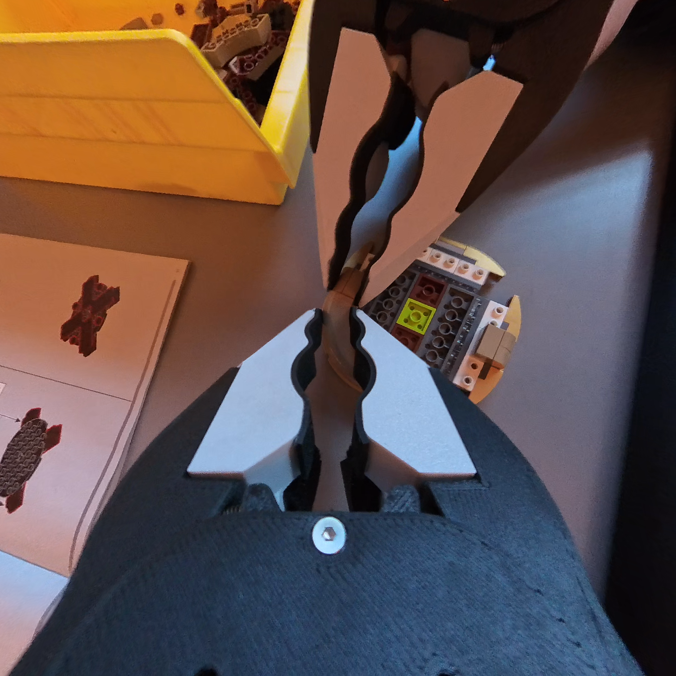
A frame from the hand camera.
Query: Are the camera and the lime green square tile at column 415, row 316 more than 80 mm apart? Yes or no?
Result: Yes.
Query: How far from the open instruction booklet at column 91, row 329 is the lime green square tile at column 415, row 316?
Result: 213 mm.
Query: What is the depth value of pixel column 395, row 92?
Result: 106 mm.
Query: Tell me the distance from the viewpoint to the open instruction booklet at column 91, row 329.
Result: 193 mm.
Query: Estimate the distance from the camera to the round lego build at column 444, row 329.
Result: 150 mm.
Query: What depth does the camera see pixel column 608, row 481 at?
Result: 134 mm.
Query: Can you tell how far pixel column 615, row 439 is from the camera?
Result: 137 mm.
